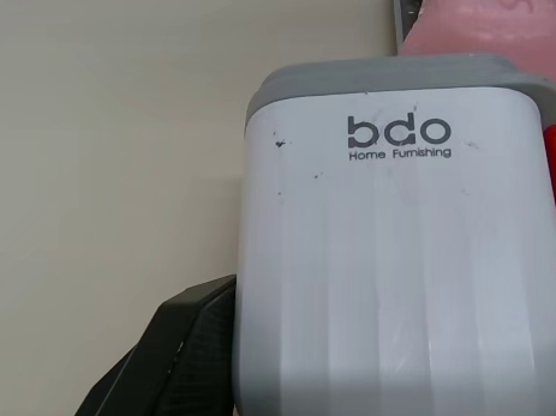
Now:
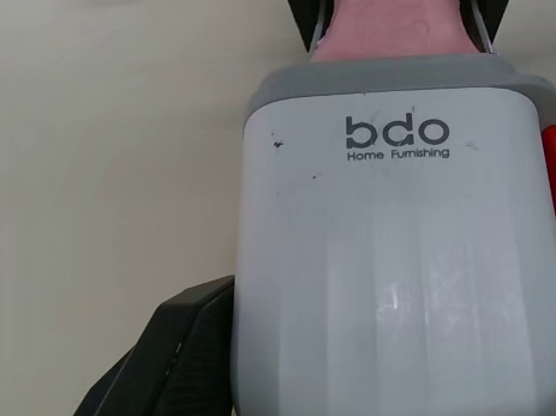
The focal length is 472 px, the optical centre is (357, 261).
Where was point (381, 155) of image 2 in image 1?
moved
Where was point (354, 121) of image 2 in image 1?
moved
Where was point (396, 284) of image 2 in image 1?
moved
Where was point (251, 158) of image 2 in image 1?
moved
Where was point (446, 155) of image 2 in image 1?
moved
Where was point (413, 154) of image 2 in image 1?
moved
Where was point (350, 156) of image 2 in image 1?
moved
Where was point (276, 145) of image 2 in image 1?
moved
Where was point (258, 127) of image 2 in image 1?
moved
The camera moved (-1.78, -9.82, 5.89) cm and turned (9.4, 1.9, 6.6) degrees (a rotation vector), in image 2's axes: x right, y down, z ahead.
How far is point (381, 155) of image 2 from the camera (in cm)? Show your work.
Match in image 1: it moved, so can't triangulate
Depth by eye ≈ 8.3 cm
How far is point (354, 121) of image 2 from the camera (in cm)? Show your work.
Match in image 1: it moved, so can't triangulate
Depth by eye ≈ 8.6 cm
